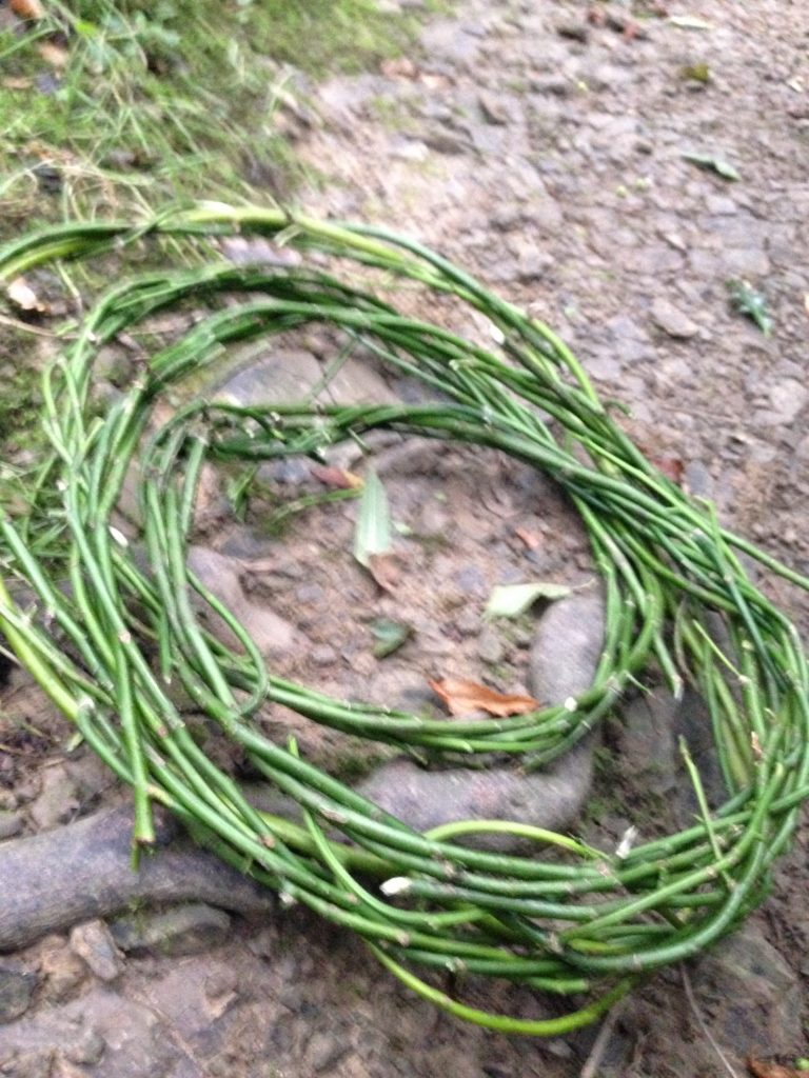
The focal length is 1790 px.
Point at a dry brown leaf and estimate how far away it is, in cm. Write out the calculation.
Pixel: (480, 699)
Opposite edges: (431, 687), (536, 709)
Apparent size = √((536 - 431)² + (709 - 687)²) = 107 px
True size ≈ 7.0 cm
Distance from the camera = focal length · true size / apparent size = 1790 · 7.0 / 107 = 117.1 cm
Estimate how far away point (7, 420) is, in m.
1.197
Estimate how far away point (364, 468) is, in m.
1.293
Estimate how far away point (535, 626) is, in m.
1.246
